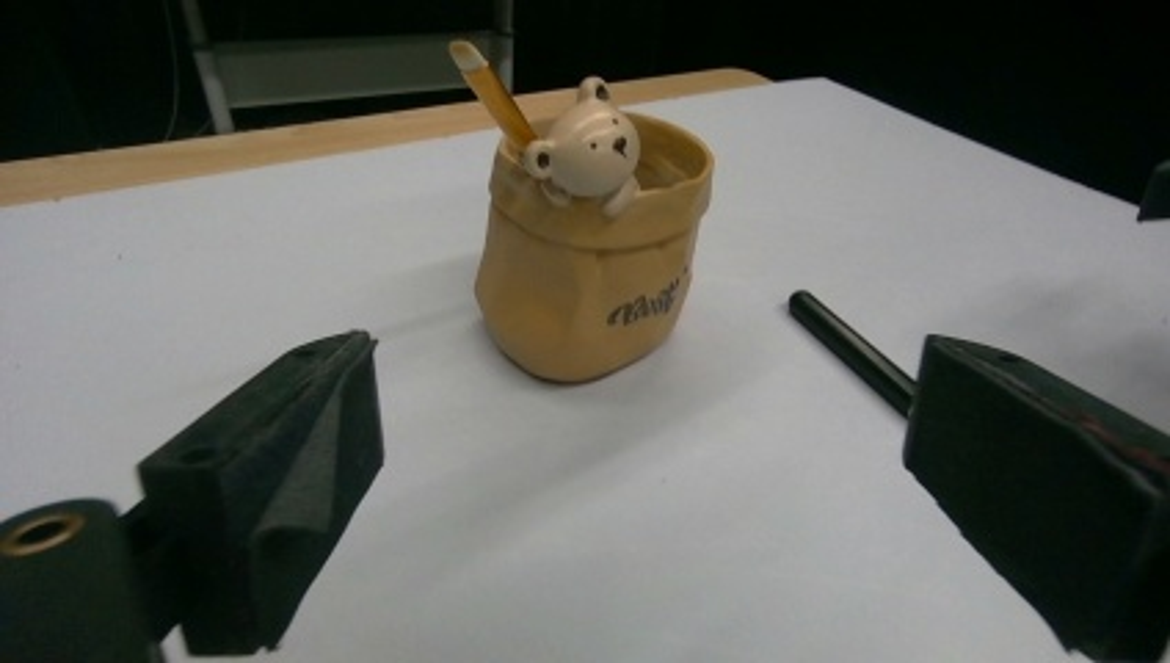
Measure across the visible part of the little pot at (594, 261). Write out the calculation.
True size ~ 7.7 cm
Edges: (489, 215), (709, 192)
Size in the image = sqrt((709 - 489)**2 + (215 - 192)**2) = 221 px
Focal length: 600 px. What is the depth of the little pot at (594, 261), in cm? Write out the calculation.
Depth = focal length * true size / size in the image = 600 * 7.7 / 221 = 20.9 cm
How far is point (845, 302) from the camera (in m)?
0.291
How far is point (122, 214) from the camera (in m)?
0.281
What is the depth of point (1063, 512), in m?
0.067
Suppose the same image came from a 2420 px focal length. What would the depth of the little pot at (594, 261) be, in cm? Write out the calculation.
Depth = focal length * true size / size in the image = 2420 * 7.7 / 221 = 84.3 cm
